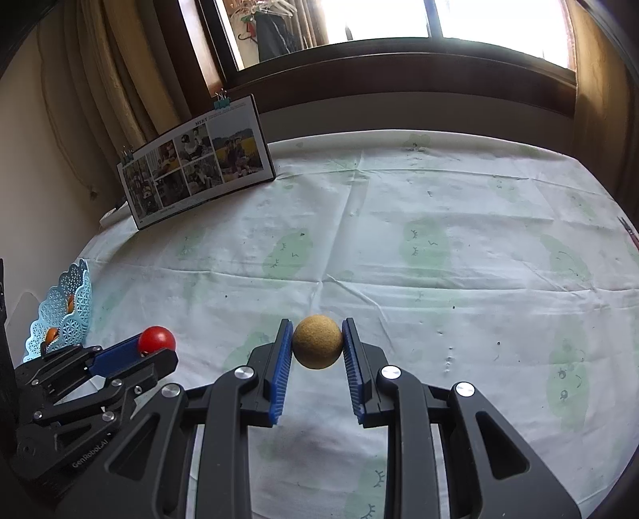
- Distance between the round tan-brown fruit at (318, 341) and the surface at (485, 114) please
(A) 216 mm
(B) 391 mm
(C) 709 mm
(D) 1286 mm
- C
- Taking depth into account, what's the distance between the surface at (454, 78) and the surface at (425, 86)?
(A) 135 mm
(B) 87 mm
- B
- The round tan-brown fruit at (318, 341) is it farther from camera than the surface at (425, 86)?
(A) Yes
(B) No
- B
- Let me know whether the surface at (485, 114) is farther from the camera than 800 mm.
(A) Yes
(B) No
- B
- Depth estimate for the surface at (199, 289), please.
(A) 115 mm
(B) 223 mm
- B
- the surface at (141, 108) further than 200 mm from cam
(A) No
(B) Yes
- B
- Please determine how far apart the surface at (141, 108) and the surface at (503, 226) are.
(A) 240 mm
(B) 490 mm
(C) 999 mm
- C
